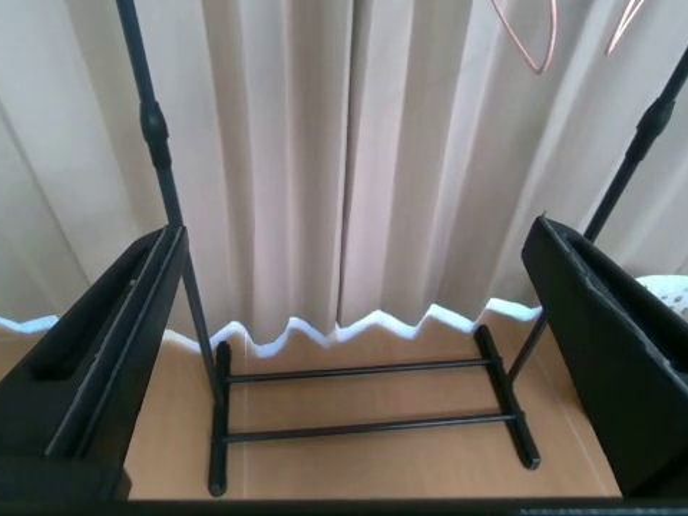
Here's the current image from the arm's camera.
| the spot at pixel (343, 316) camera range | 1.34 meters |
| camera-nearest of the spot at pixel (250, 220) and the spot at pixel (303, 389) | the spot at pixel (250, 220) |
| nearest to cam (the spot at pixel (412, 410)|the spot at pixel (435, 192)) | the spot at pixel (435, 192) |
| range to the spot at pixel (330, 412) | 1.24 meters |
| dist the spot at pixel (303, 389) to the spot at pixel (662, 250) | 1.09 meters |
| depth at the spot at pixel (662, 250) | 1.37 meters |
